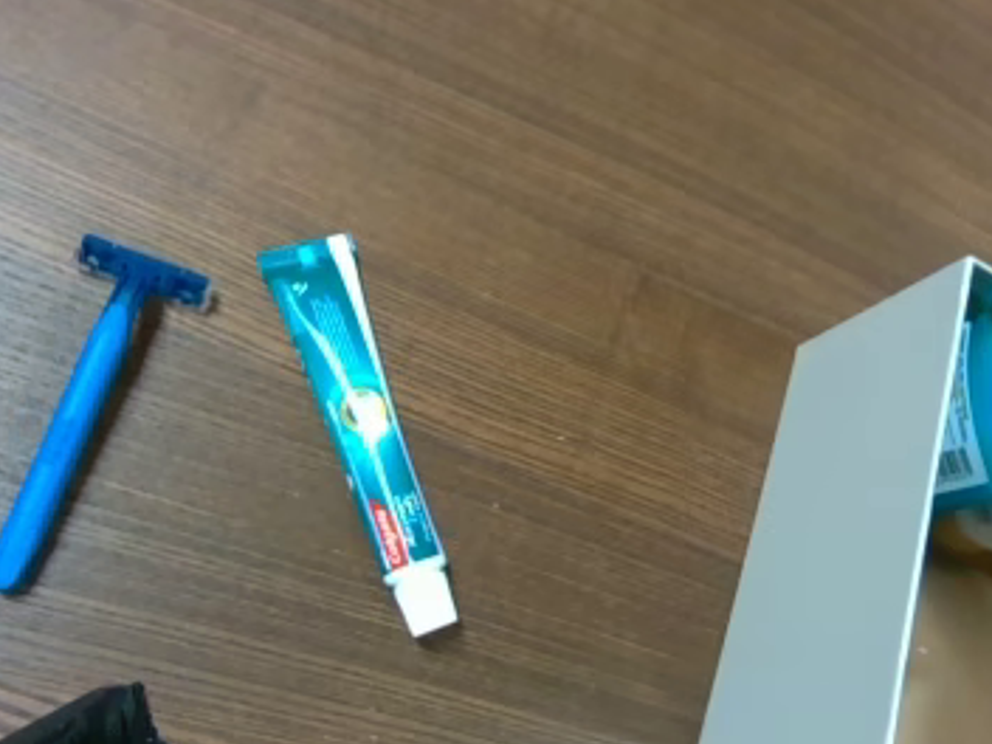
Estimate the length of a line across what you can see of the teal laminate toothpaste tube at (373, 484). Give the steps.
True size ≈ 14.1 cm
Edge pixels: (303, 243), (417, 635)
Size in the image = √((417 − 303)² + (635 − 243)²) = 408 px
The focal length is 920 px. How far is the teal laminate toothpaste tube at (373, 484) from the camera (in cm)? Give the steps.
Distance = focal length × true size ÷ size in the image = 920 × 14.1 ÷ 408 = 31.8 cm
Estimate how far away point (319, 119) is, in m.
0.346
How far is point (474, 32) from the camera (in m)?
0.385
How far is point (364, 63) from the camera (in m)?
0.360
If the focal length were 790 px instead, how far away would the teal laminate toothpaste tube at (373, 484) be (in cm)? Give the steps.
Distance = focal length × true size ÷ size in the image = 790 × 14.1 ÷ 408 = 27.3 cm
